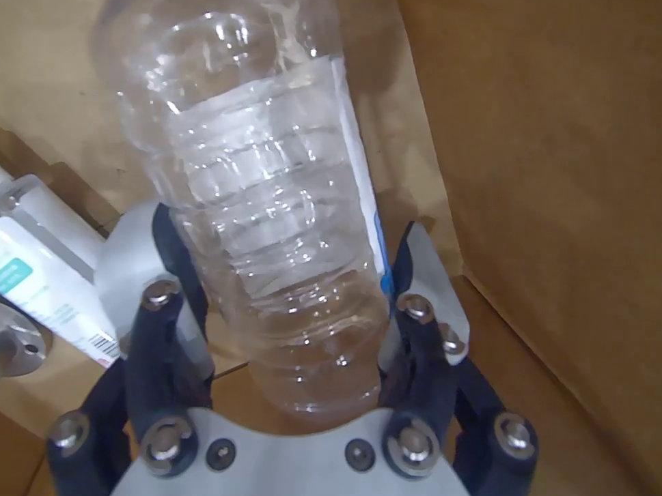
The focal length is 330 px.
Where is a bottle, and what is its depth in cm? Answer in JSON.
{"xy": [216, 47], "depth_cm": 8.2}
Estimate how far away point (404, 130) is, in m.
0.147
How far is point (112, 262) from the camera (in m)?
0.100
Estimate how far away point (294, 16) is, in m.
0.084
